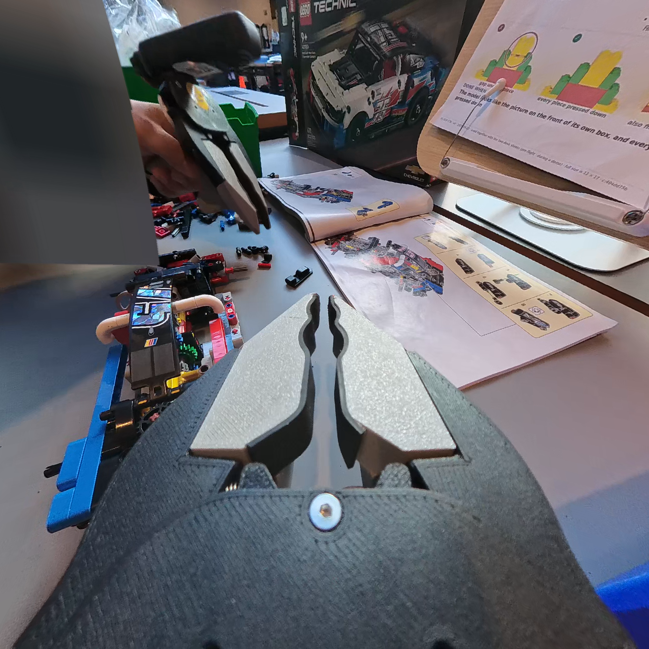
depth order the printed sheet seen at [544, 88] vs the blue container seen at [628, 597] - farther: the printed sheet
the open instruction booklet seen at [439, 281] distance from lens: 288mm
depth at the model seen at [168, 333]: 159mm
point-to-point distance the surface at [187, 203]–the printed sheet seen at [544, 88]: 486mm
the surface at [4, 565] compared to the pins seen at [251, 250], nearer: the surface at [4, 565]
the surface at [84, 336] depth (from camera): 253mm
